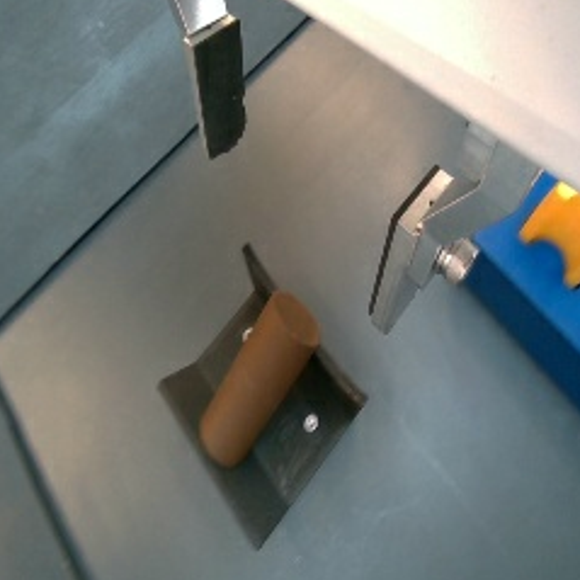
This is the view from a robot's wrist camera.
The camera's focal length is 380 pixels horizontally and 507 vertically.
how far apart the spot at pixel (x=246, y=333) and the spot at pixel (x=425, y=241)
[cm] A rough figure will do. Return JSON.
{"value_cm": 24}
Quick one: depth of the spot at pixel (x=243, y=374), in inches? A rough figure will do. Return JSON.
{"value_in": 10}
